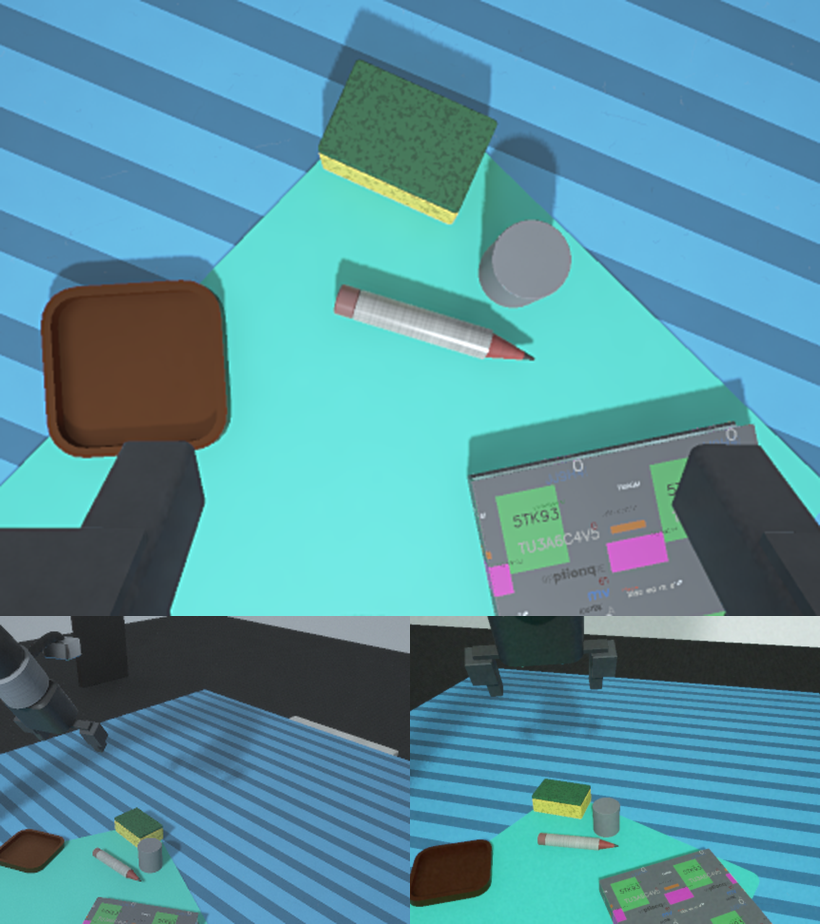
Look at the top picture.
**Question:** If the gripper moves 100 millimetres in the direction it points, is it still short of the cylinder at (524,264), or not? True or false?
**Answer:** true

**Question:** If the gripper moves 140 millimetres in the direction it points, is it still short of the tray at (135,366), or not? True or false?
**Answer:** true

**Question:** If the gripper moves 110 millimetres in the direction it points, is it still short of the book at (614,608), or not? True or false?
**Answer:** true

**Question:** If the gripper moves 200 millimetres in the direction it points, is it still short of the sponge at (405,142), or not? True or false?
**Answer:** true

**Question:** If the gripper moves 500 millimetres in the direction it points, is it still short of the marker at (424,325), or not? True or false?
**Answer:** false

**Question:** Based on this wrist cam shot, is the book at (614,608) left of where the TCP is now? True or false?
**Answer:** false

